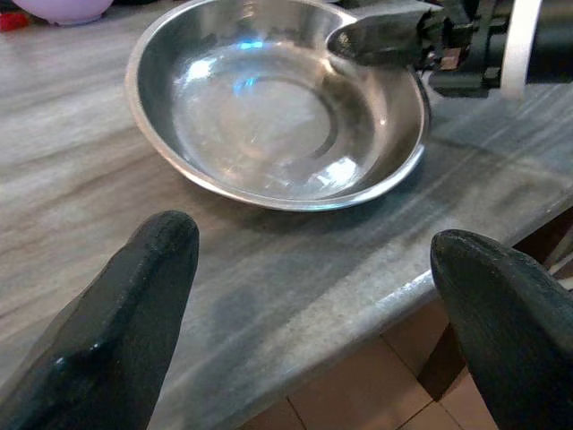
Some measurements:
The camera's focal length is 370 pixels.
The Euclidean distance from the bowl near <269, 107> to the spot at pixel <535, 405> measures 20.9cm.
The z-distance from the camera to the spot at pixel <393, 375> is 85.4cm.
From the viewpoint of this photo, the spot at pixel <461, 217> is 17.8cm away.
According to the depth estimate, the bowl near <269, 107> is 23.7cm from the camera.
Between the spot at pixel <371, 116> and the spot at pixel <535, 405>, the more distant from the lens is the spot at pixel <371, 116>.
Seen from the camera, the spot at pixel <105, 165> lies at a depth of 21.1cm.
